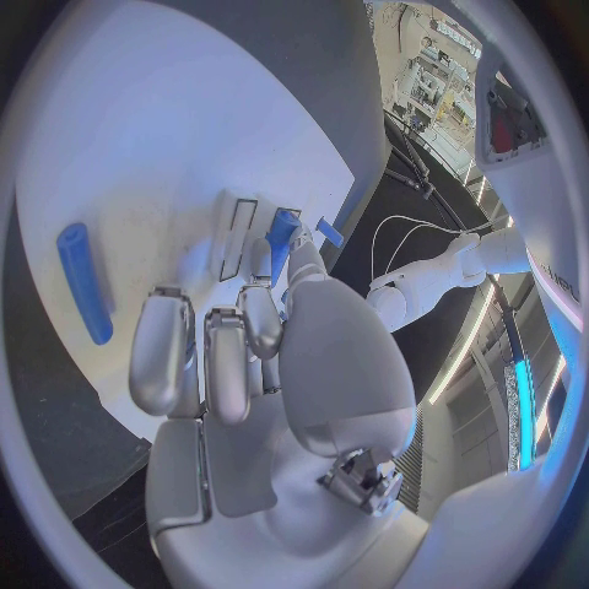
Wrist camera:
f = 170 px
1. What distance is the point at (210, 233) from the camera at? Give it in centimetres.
10.2 cm, roughly.
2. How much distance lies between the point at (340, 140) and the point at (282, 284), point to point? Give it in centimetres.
About 18.5 cm, straight-line.
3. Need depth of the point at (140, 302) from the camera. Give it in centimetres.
8.0 cm or so.
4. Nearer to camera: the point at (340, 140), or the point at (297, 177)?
I'd say the point at (297, 177).
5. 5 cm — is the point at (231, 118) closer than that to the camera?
nope
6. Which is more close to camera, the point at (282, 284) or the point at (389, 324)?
I'd say the point at (282, 284).
